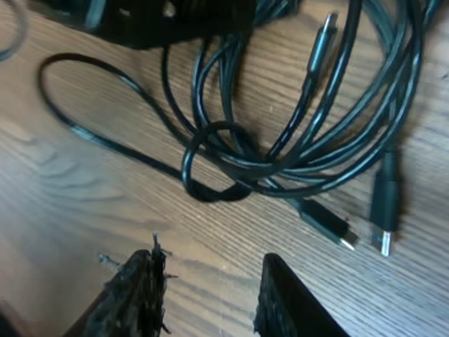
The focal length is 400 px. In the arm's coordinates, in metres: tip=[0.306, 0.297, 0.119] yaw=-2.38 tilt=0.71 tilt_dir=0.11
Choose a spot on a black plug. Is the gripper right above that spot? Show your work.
Black plug: pixel (386, 194)
Going straight down, the gripper lands at: (361, 191)
Gap right in the picture ≈ 0.014 m
Gap up in the picture ≈ 0.000 m
Picture right, in the arm's axes = (cos(yaw), sin(yaw)) = (cos(-2.38), sin(-2.38)) = (-0.724, -0.690)
Picture up, in the arm's axes = (-sin(yaw), cos(yaw)) = (0.690, -0.724)
Move = gap right × picture right + gap up × picture up = 0.014 × (-0.724, -0.690) + 0.000 × (0.690, -0.724) = (-0.010, -0.010) m
New position = tip + move = (0.306, 0.297) + (-0.010, -0.010) = (0.296, 0.287) m
Length of the move = √((-0.010)² + (-0.010)²) = 0.014 m
Lined up (within 0.02 m)? 0.014 < 0.02, so yes
